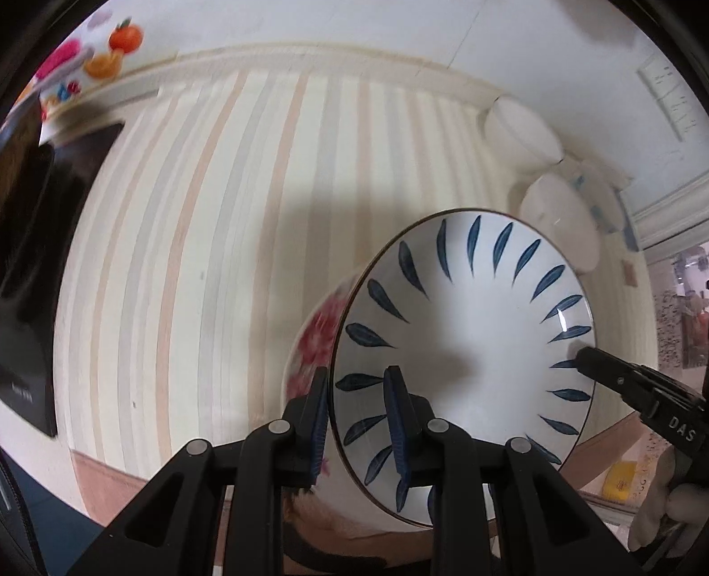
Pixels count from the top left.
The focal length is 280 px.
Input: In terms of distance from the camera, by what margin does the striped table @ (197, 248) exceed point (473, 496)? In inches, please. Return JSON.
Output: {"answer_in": 6.2}
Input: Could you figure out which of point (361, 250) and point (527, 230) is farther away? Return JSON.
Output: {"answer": "point (361, 250)"}
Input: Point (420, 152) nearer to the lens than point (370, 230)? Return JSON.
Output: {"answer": false}
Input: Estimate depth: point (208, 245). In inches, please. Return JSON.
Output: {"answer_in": 8.1}
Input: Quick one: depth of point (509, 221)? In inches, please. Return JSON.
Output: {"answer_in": 5.5}
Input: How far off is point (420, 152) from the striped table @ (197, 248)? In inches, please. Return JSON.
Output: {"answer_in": 9.5}
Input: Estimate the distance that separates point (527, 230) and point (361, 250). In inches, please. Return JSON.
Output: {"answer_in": 5.2}
